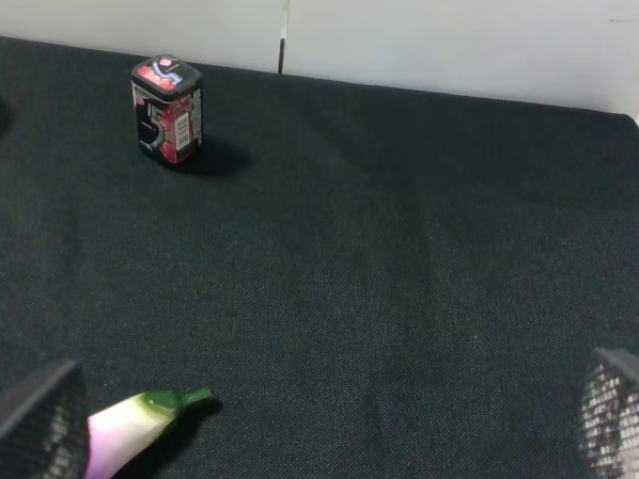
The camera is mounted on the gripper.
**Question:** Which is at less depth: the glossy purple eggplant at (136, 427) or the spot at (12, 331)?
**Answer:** the glossy purple eggplant at (136, 427)

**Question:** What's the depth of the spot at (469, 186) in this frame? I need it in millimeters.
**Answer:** 581 millimetres

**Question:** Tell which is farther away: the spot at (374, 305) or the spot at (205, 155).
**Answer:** the spot at (205, 155)

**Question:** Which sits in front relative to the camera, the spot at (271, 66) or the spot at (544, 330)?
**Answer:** the spot at (544, 330)

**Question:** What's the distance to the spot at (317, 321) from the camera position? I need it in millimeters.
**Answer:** 459 millimetres

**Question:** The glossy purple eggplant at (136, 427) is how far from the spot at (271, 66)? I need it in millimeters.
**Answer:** 420 millimetres

